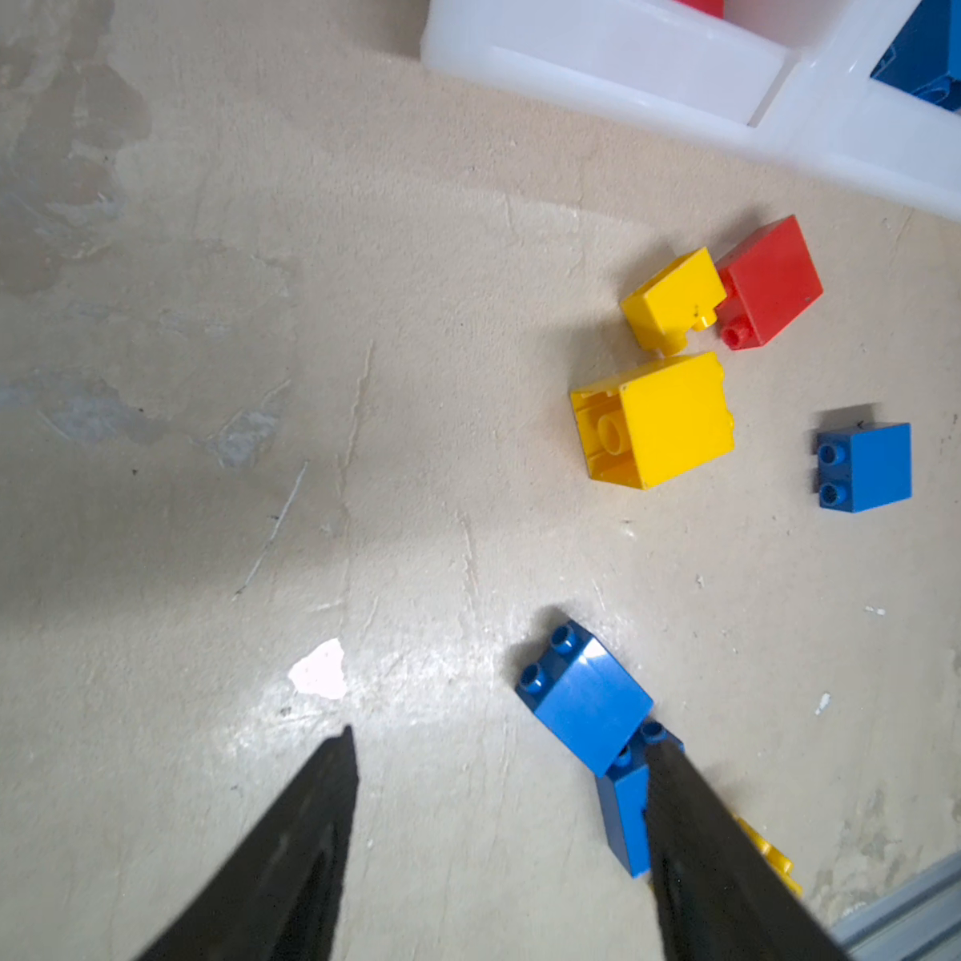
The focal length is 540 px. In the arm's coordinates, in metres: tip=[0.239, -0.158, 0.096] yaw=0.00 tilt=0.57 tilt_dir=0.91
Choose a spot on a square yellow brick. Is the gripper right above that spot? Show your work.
Square yellow brick: at (654, 418)
Going straight down, the gripper lands at: (397, 627)
Error right in the picture ≈ 0.073 m
Error up in the picture ≈ 0.062 m
Picture right, in the arm's axes = (cos(yaw), sin(yaw)) = (cos(0.00), sin(0.00)) = (1.000, 0.000)
Picture up, in the arm's axes = (-sin(yaw), cos(yaw)) = (0.000, 1.000)
Move = error right × picture right + error up × picture up = 0.073 × (1.000, 0.000) + 0.062 × (0.000, 1.000) = (0.073, 0.062) m
Goal = tip + move = (0.239, -0.158) + (0.073, 0.062) = (0.312, -0.096) m
Distance to move = √(0.073² + 0.062²) = 0.096 m
Lined up (within 0.02 m)? 0.096 ≥ 0.02, so no
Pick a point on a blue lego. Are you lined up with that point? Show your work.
Blue lego: at (580, 692)
Going straight down, the gripper lands at: (397, 627)
Error right in the picture ≈ 0.058 m
Error up in the picture ≈ -0.024 m
Picture right, in the arm's axes = (cos(yaw), sin(yaw)) = (cos(0.00), sin(0.00)) = (1.000, 0.000)
Picture up, in the arm's axes = (-sin(yaw), cos(yaw)) = (0.000, 1.000)
Move = error right × picture right + error up × picture up = 0.058 × (1.000, 0.000) + (-0.024) × (0.000, 1.000) = (0.058, -0.024) m
Goal = tip + move = (0.239, -0.158) + (0.058, -0.024) = (0.297, -0.182) m
Distance to move = √(0.058² + (-0.024)²) = 0.063 m
Lined up (within 0.02 m)? 0.063 ≥ 0.02, so no
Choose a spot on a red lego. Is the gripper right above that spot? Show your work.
Red lego: at (766, 271)
Going straight down, the gripper lands at: (397, 627)
Error right in the picture ≈ 0.134 m
Error up in the picture ≈ 0.114 m
Picture right, in the arm's axes = (cos(yaw), sin(yaw)) = (cos(0.00), sin(0.00)) = (1.000, 0.000)
Picture up, in the arm's axes = (-sin(yaw), cos(yaw)) = (0.000, 1.000)
Move = error right × picture right + error up × picture up = 0.134 × (1.000, 0.000) + 0.114 × (0.000, 1.000) = (0.134, 0.114) m
Goal = tip + move = (0.239, -0.158) + (0.134, 0.114) = (0.373, -0.044) m
Distance to move = √(0.134² + 0.114²) = 0.176 m
Lined up (within 0.02 m)? 0.176 ≥ 0.02, so no
